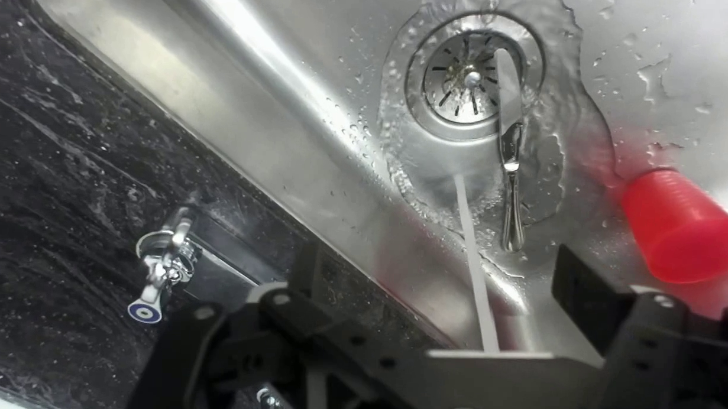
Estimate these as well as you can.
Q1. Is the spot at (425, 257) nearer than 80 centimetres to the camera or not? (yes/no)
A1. Yes.

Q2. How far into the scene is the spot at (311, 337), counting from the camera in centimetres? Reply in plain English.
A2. The camera is separated from the spot at (311, 337) by 9.3 centimetres.

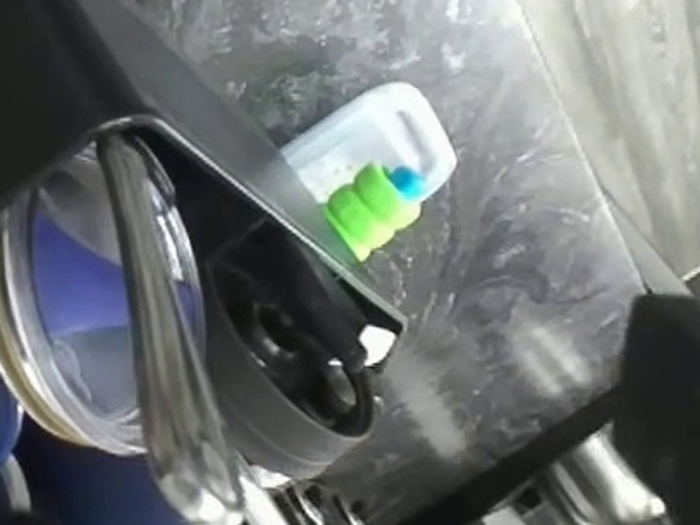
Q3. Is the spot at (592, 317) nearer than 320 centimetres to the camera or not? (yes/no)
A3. Yes.

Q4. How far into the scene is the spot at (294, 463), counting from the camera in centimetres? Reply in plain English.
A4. The camera is separated from the spot at (294, 463) by 39.3 centimetres.

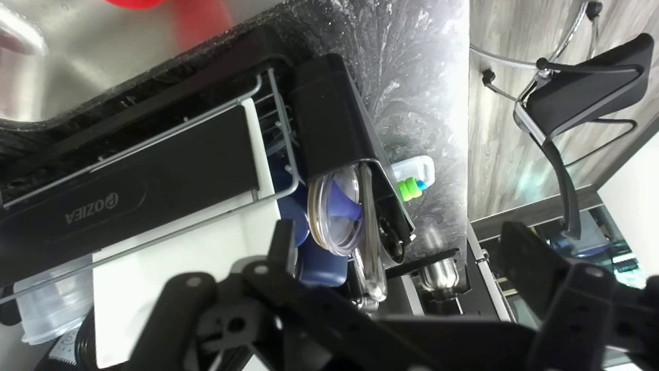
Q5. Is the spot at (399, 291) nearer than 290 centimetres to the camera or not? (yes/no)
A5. Yes.

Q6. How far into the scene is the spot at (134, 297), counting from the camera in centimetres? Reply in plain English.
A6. The camera is separated from the spot at (134, 297) by 31.9 centimetres.

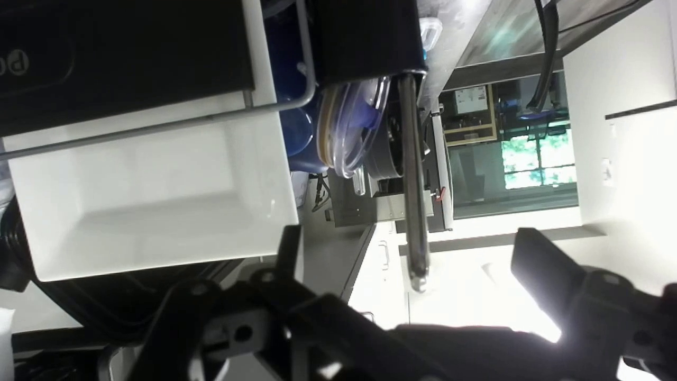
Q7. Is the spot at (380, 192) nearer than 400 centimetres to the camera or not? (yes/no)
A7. Yes.

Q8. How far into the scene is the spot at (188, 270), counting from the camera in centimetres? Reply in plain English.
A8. The camera is separated from the spot at (188, 270) by 31.5 centimetres.

